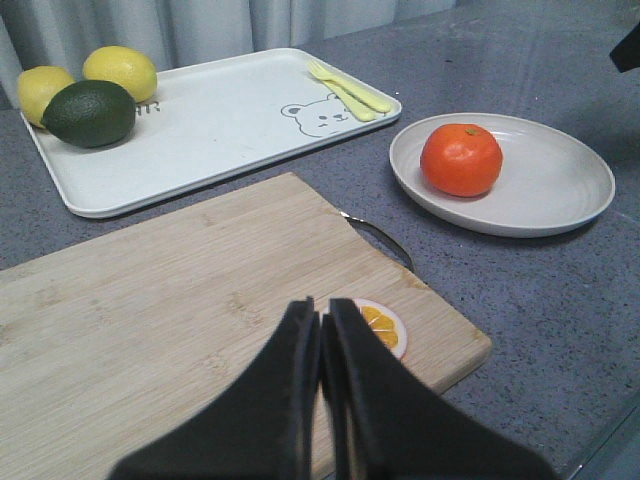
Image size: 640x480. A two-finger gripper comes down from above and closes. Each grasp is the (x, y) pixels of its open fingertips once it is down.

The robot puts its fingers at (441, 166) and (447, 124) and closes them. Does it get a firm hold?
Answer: No

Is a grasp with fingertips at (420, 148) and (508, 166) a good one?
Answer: Yes

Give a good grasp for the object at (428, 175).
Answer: [[411, 158], [509, 165]]

